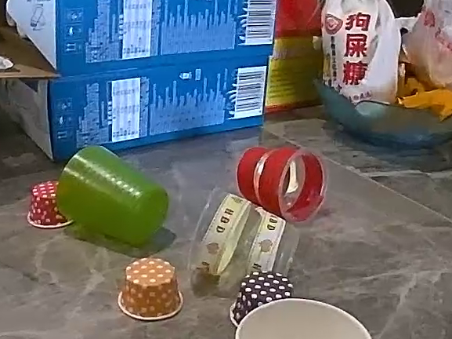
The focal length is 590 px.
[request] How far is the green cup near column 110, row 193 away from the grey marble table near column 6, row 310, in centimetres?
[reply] 13.5
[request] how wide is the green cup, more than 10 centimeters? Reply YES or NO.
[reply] NO
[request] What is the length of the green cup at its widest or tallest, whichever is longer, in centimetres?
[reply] 10.1
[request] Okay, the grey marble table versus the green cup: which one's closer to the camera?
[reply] grey marble table
